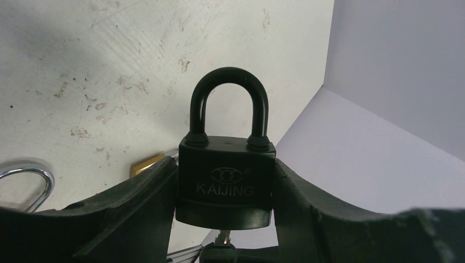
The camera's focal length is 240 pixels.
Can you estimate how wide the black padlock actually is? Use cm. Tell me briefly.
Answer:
The true width of the black padlock is 5.0 cm.
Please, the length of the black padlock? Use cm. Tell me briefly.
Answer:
The true length of the black padlock, not its pixel size, is 8.6 cm.
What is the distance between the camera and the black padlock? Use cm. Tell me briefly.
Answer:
The camera sees the black padlock at a depth of 12.1 cm.
